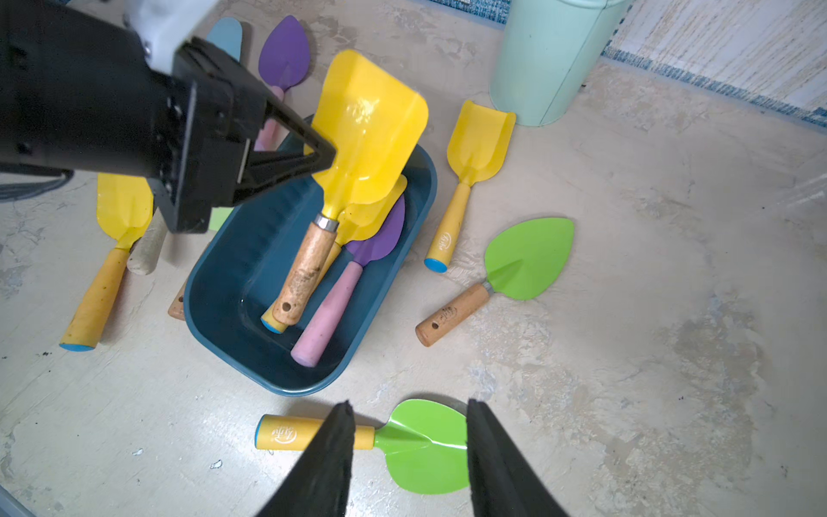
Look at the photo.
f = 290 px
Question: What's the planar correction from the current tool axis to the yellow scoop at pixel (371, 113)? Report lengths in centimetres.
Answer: left 2.8 centimetres, up 7.9 centimetres

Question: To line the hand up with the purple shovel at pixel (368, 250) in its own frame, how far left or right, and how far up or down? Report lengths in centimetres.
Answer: left 4.6 centimetres, down 5.2 centimetres

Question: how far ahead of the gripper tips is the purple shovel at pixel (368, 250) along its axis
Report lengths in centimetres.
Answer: around 23.0 centimetres

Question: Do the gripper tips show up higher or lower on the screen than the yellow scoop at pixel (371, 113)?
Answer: lower

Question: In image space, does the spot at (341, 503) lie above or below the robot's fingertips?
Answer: below

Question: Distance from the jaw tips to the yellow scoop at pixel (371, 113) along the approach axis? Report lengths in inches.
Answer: around 6.7 inches

